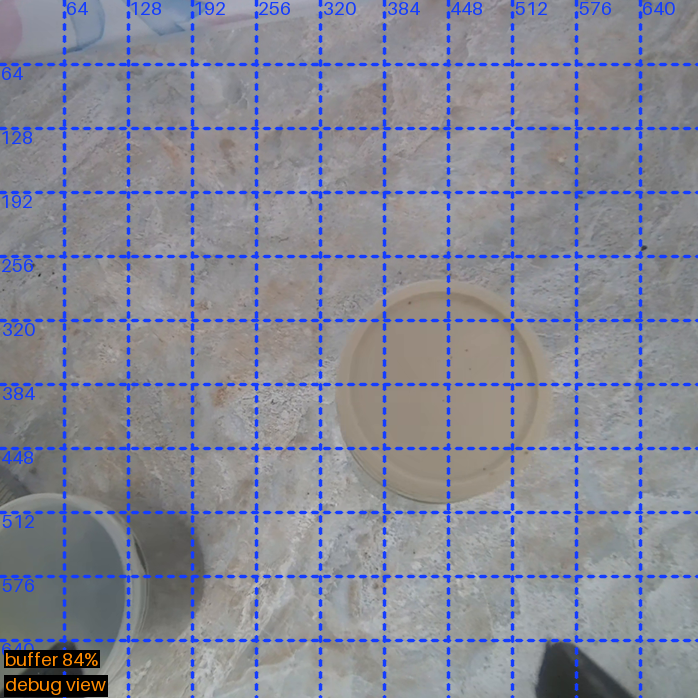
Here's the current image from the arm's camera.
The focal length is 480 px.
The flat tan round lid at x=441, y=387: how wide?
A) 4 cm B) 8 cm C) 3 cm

B

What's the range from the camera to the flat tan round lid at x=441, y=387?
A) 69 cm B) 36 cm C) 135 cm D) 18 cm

D

